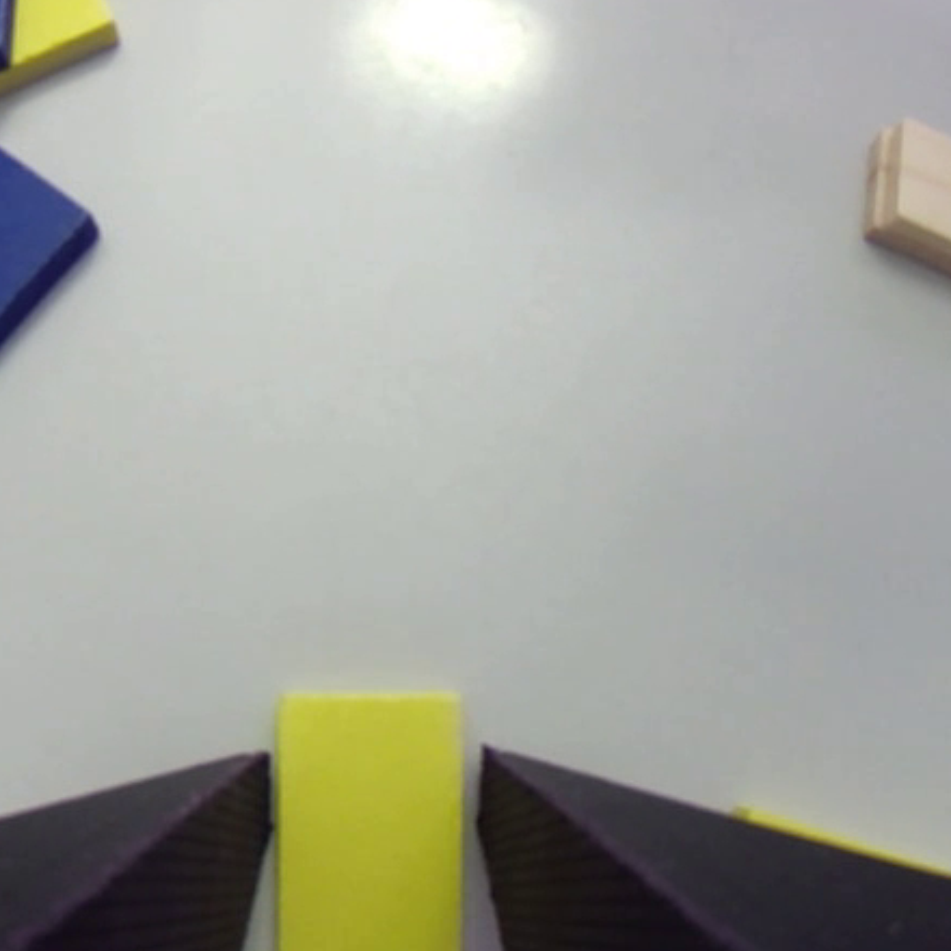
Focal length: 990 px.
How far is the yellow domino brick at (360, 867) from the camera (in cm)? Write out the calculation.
Physical span: about 2.4 cm
Opposite edges: (279, 867), (461, 867)
Span in the image = 461 - 279 = 182 px
Distance = focal length * physical span / span in the image = 990 * 2.4 / 182 = 13.1 cm
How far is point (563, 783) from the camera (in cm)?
10.3
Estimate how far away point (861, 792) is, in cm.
11.5
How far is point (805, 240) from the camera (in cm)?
12.9
